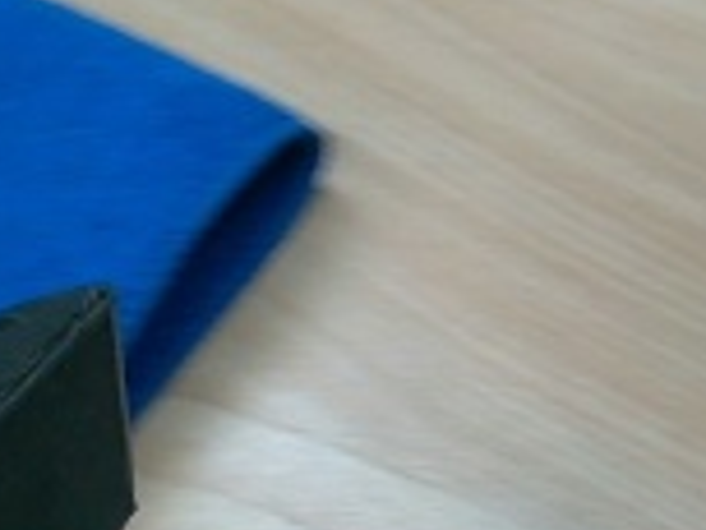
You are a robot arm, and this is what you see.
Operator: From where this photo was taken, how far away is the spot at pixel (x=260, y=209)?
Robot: 18.6 centimetres.
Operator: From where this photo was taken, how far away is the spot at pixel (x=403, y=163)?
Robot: 19.2 centimetres.
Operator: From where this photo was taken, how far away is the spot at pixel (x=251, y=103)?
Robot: 17.6 centimetres.
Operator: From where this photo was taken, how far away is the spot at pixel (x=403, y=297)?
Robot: 17.6 centimetres.
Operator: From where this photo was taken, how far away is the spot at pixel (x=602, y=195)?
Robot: 18.3 centimetres.
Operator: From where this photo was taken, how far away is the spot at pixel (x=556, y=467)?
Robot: 15.6 centimetres.
